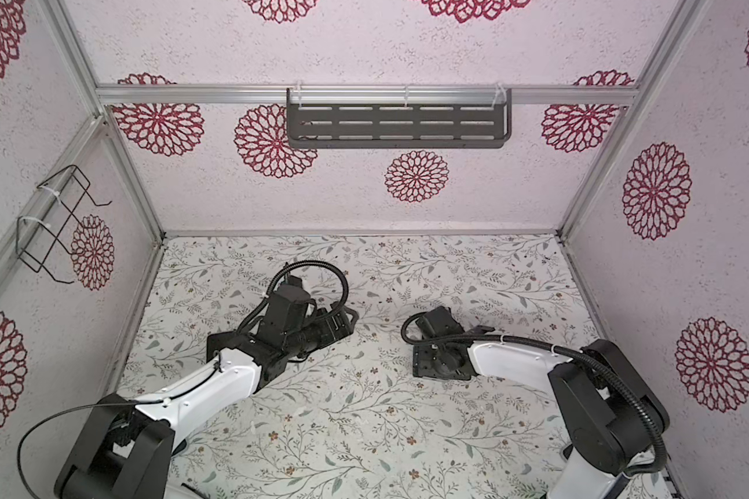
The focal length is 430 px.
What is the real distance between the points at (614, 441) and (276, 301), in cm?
46.9
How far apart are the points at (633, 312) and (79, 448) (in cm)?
111.8
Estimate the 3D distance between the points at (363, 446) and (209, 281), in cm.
57.3
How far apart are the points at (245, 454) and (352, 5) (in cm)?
89.6
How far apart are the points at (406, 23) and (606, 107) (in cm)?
51.7
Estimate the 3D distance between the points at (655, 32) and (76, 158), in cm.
118.5
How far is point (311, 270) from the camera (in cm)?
115.2
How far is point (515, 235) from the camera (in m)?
1.246
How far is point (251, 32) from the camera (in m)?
0.857
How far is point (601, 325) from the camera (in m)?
1.107
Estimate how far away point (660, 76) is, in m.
0.901
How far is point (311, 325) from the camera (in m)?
0.770
